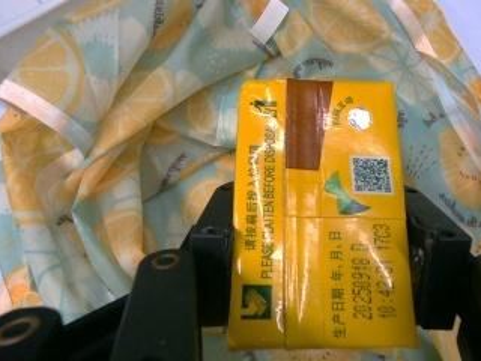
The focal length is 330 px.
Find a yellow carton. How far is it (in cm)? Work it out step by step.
Pixel: (320, 280)
Edge pixels: (235, 214), (405, 214)
Apparent size = 405 - 235 = 170 px
Real size ≈ 4.2 cm
Depth = focal length * real size / apparent size = 330 * 4.2 / 170 = 8.2 cm
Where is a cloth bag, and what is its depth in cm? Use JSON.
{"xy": [98, 167], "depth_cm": 13.7}
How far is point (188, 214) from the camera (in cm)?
17.6
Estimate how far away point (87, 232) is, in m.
0.127
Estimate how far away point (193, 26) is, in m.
0.151
